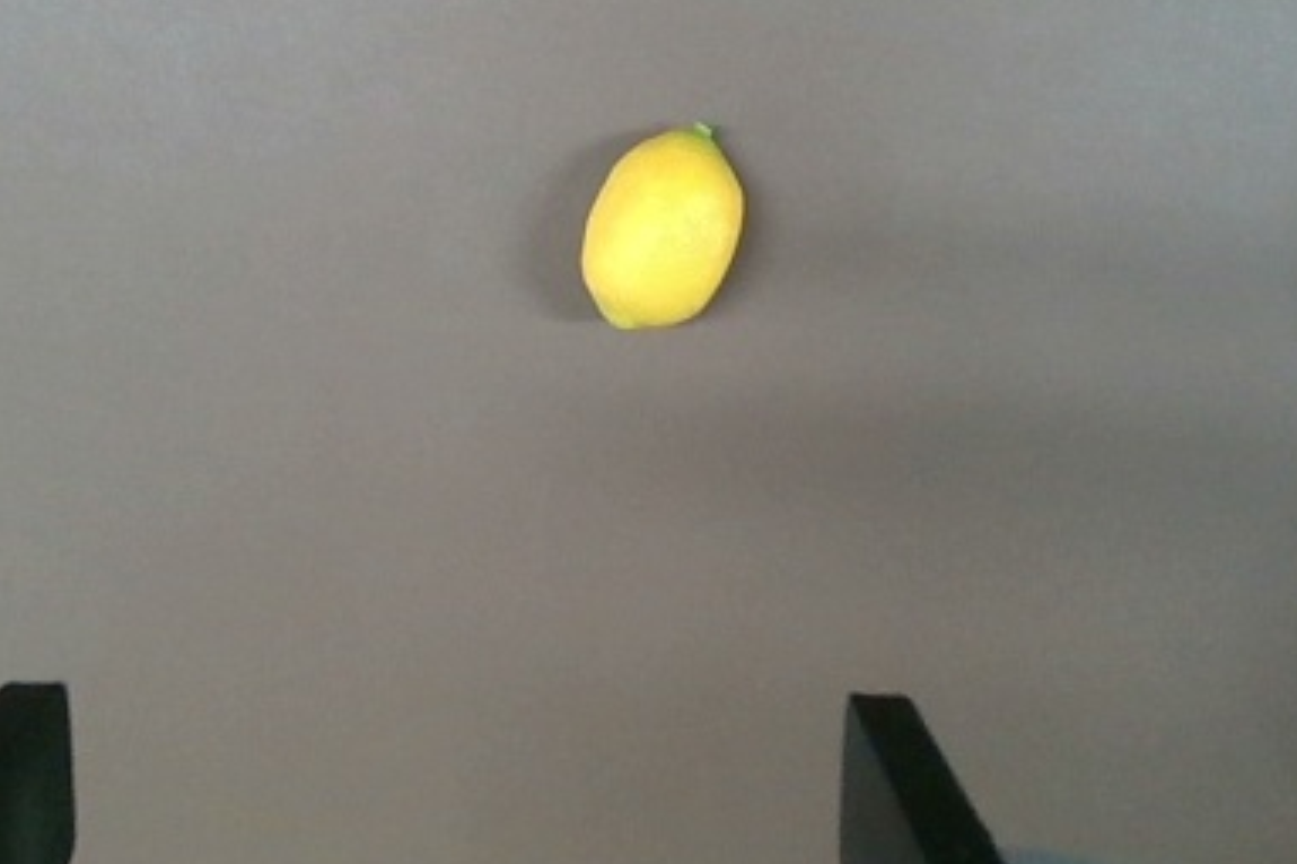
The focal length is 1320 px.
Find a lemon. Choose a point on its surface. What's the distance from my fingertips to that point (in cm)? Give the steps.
Where the fingertips would meet: at (459, 758), depth: about 16.4 cm
Lemon: at (662, 228), depth: about 54.8 cm
Forward = object depth - fingertip depth = 54.8 - 16.4 = 38.4 cm
Right of the fingertips: about 6.0 cm
Down from the fingertips: about -7.6 cm
Straight-line distance = sqrt(forward^2 + right^2 + down^2) = sqrt(38.4^2 + 6.0^2 + (-7.6)^2) = 39.6 cm
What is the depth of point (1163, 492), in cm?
61.5
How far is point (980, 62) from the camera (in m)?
0.589
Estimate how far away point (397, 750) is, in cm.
63.5
